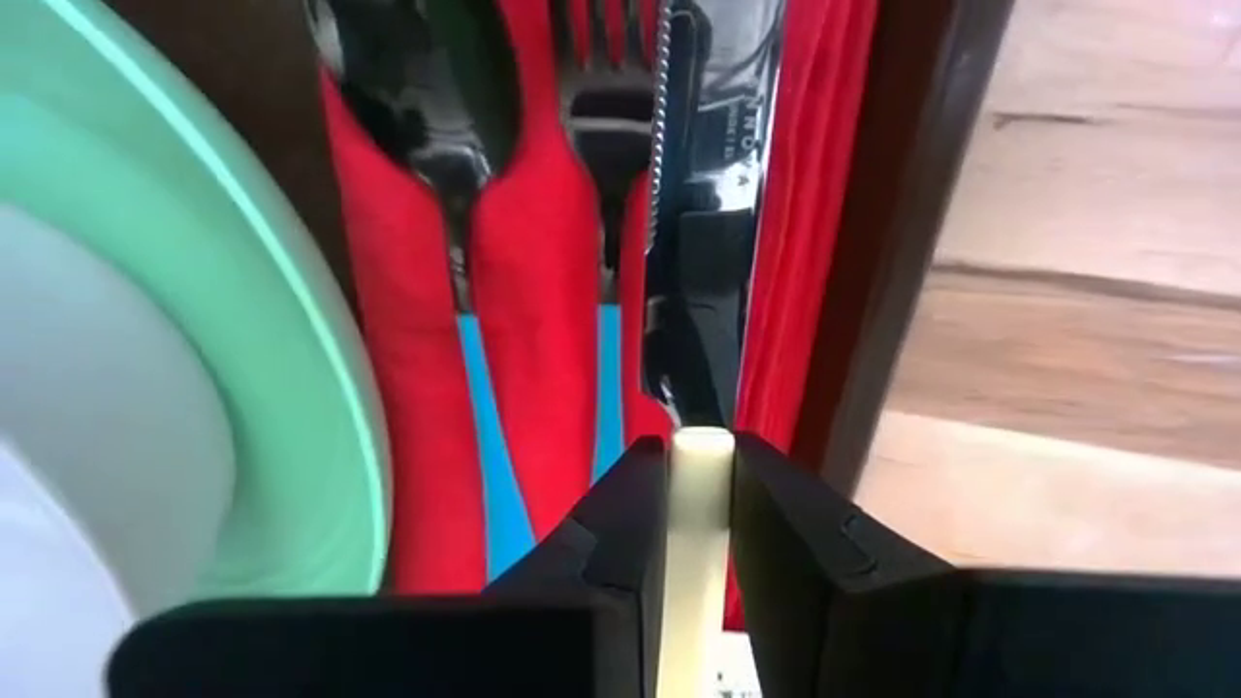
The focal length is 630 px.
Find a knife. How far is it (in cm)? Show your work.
Location: (722, 39)
Opposite edges: (652, 206), (758, 215)
Size in the image = √((758 - 652)² + (215 - 206)²) = 106 px
Physical size ≈ 1.5 cm
Distance from the camera = focal length × physical size / size in the image = 630 × 1.5 / 106 = 8.9 cm
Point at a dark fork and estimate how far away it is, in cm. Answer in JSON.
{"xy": [605, 76], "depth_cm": 12.7}
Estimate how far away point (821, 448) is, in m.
0.151
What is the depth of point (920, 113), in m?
0.113
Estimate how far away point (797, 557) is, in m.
0.067
